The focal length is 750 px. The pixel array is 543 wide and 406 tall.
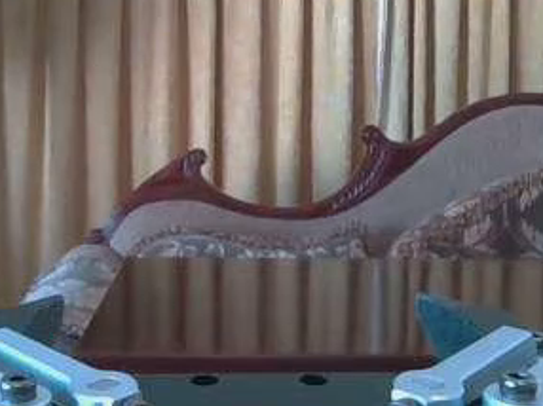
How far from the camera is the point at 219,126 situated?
2.93 m

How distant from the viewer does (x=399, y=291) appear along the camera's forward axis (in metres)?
1.07

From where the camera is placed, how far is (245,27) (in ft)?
9.40

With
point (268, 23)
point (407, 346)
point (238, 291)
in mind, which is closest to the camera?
point (407, 346)

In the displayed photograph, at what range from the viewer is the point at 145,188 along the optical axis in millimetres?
2380

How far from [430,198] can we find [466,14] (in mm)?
985

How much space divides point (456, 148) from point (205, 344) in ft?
5.80

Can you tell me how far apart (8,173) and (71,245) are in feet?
1.24

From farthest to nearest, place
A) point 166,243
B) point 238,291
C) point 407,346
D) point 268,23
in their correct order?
1. point 268,23
2. point 166,243
3. point 238,291
4. point 407,346

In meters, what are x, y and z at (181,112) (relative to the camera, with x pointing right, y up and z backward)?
(-0.357, 0.356, -2.917)

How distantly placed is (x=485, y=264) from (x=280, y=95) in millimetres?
1800

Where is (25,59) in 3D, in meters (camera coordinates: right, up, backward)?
(-0.963, 0.560, -2.826)

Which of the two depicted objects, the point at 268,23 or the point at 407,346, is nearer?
the point at 407,346

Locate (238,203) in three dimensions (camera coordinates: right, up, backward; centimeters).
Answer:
(-10.9, -0.1, -241.2)

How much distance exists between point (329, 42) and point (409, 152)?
664 mm

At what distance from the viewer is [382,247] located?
2.29 metres

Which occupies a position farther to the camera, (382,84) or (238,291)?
(382,84)

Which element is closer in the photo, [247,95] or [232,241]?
[232,241]

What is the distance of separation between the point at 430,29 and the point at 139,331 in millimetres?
2396

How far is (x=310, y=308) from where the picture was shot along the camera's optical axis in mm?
978

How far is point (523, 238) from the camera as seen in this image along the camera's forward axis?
86.79 inches

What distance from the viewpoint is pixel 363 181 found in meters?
2.44

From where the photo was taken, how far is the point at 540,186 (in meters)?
2.22
